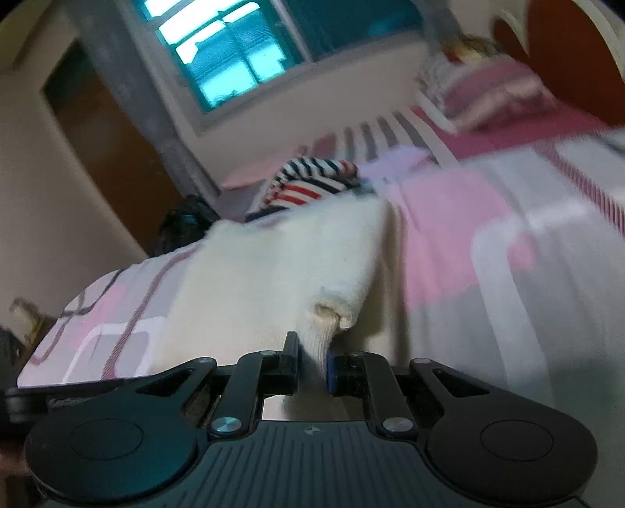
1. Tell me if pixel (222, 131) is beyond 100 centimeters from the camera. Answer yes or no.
Yes.
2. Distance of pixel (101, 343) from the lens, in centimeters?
Roughly 34.4 centimeters from the viewpoint.
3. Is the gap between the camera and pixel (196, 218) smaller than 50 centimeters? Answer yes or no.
No.
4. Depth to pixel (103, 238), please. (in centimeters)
215.9 centimeters or so.
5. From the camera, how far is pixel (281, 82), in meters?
About 1.524 meters from the camera.
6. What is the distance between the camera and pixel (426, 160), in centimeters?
86.8 centimeters from the camera.
